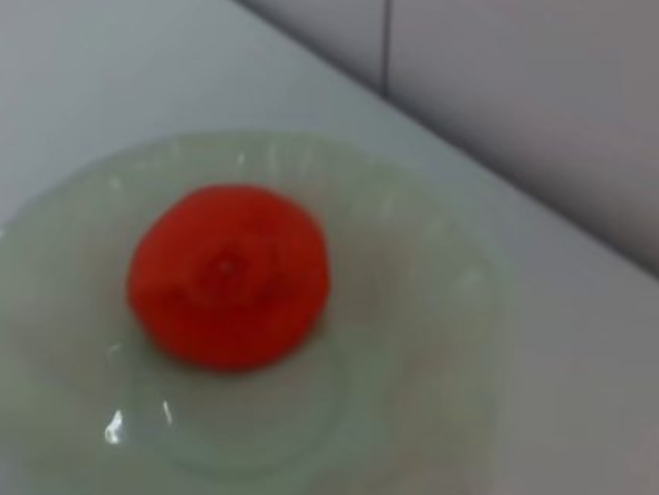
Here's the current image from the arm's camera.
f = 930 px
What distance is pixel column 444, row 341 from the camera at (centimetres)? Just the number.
41.0
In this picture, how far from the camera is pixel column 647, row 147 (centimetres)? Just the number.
42.9
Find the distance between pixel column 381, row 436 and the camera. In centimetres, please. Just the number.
38.4
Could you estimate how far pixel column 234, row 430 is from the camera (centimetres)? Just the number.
38.7
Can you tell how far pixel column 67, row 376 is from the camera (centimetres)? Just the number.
37.8
